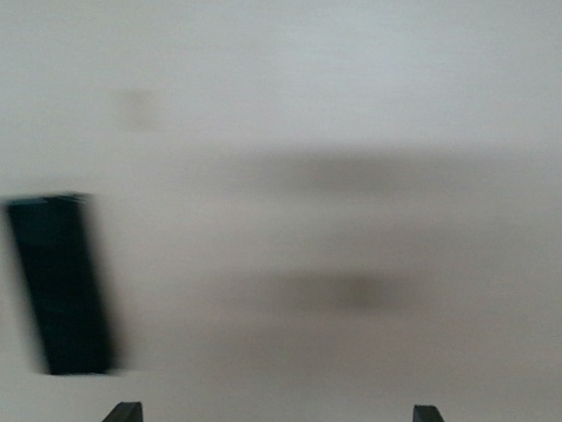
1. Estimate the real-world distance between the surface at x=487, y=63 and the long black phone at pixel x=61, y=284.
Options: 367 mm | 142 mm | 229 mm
367 mm
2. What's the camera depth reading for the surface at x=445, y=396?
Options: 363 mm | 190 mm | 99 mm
363 mm
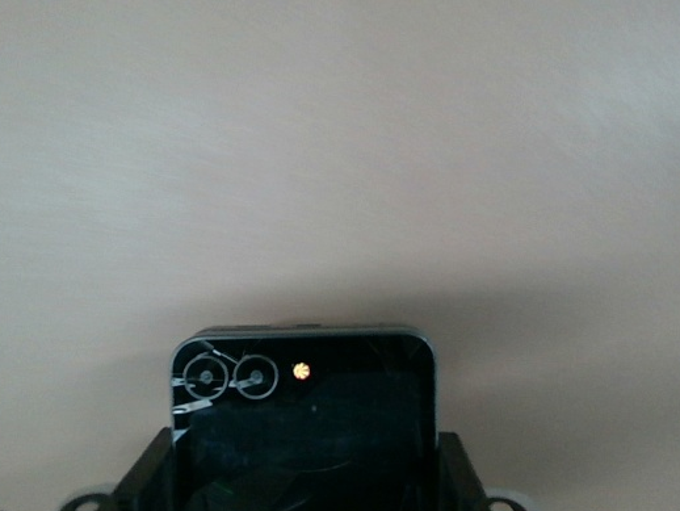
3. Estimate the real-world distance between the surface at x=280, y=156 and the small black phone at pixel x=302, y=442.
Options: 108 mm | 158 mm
108 mm
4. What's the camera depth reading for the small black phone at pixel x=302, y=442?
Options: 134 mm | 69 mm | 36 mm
134 mm
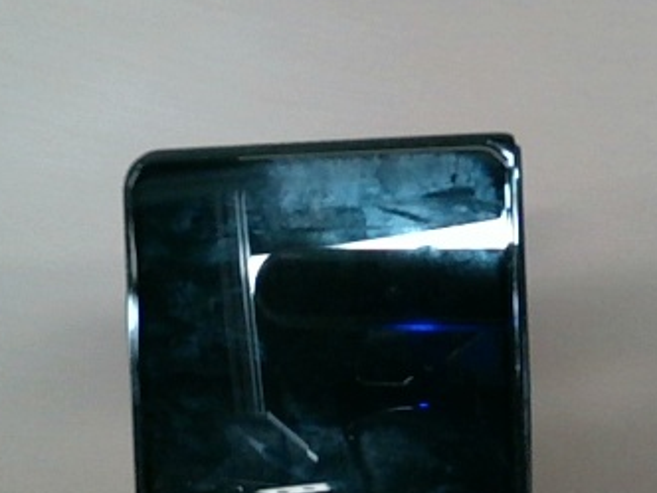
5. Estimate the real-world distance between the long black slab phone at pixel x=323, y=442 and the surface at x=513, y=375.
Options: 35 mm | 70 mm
35 mm
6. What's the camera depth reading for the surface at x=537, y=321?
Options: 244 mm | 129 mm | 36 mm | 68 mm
244 mm
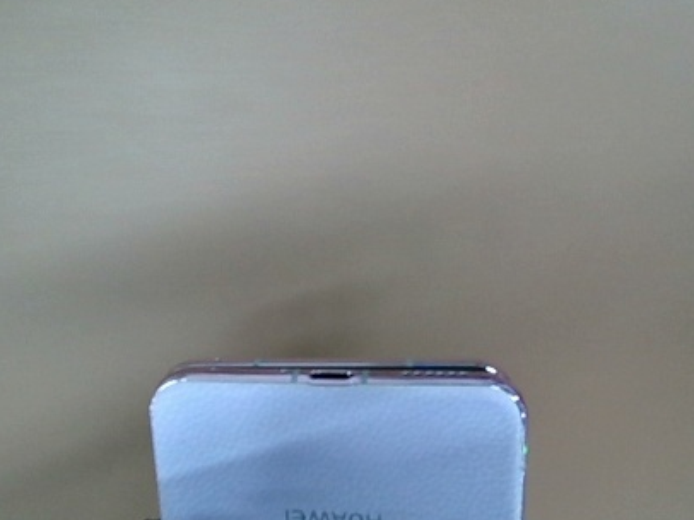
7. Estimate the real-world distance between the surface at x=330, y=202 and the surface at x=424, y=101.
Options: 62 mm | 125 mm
62 mm
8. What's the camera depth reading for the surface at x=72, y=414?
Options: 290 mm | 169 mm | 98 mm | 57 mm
290 mm
